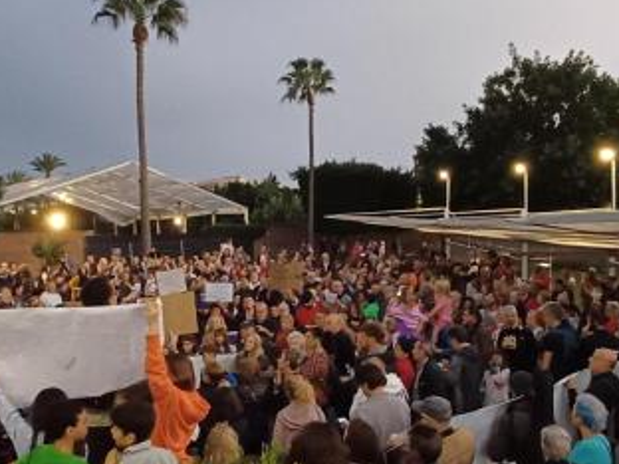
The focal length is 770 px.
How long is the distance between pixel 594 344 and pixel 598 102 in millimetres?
34681

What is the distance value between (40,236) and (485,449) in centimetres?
4156

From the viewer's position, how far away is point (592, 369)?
5785 mm

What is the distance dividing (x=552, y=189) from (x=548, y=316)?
1277 inches

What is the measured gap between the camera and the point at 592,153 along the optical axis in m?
37.9

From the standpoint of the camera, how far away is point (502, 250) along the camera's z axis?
80.6 ft

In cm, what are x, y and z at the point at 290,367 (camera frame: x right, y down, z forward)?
(-17, 129, 726)

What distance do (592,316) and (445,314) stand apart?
251cm

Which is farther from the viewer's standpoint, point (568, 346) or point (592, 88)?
point (592, 88)

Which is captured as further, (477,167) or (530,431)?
(477,167)

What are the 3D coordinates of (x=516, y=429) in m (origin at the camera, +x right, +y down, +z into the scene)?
(1.62, 1.54, 5.90)

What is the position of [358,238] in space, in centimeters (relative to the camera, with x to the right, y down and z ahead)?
(293, 43, 4583)

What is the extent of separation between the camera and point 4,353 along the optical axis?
202 inches

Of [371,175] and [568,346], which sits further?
[371,175]

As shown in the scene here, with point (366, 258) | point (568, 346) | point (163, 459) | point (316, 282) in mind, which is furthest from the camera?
point (366, 258)

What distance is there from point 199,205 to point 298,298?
35242 millimetres

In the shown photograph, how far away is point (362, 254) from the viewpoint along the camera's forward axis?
29.0 meters

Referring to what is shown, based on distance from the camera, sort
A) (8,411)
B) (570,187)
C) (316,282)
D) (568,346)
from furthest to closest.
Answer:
1. (570,187)
2. (316,282)
3. (568,346)
4. (8,411)

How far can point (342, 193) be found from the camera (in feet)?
172

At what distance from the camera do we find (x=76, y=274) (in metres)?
21.4

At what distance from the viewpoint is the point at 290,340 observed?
8133 mm

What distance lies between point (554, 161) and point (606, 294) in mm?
26346

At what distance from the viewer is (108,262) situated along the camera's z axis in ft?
83.4
